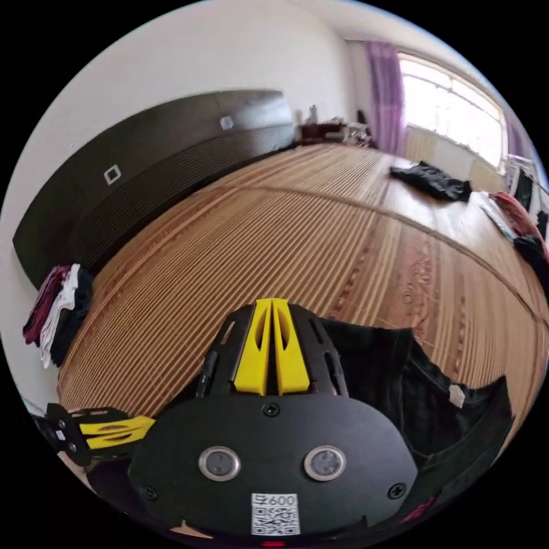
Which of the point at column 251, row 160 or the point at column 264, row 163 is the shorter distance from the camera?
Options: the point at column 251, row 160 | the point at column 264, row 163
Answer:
the point at column 264, row 163
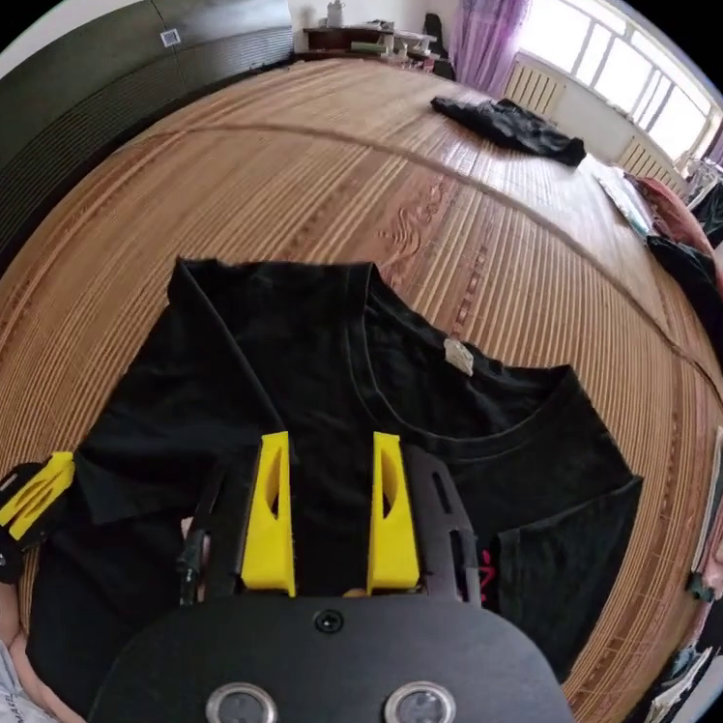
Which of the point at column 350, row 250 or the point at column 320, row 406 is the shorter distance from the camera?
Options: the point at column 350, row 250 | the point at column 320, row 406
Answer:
the point at column 320, row 406
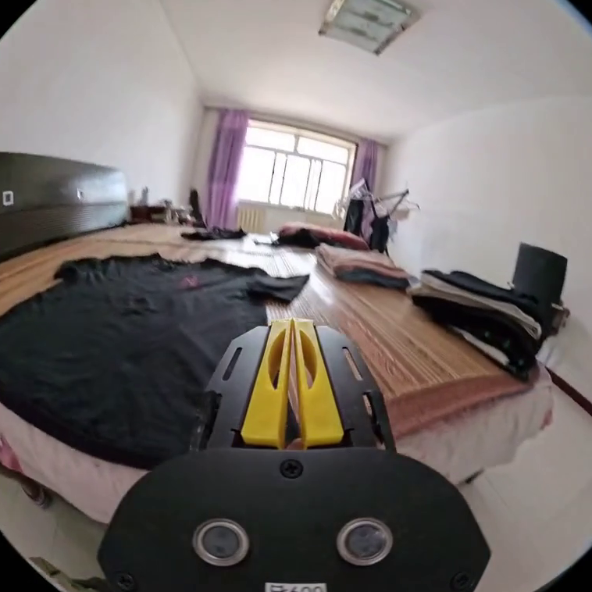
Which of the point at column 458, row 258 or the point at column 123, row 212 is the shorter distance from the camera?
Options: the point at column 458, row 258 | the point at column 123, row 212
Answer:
the point at column 123, row 212
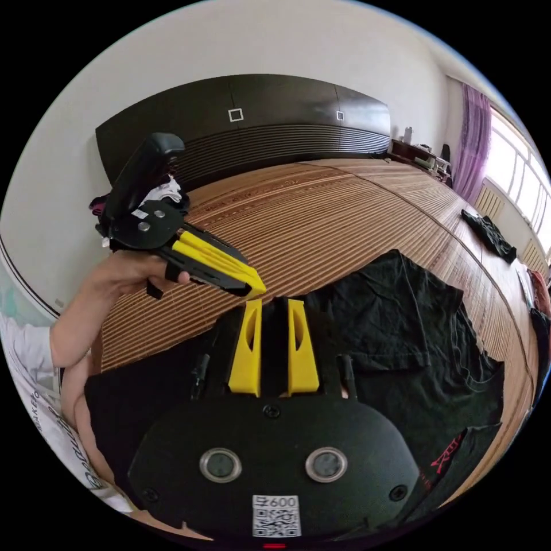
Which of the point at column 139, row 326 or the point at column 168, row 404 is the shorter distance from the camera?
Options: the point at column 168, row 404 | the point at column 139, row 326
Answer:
the point at column 168, row 404
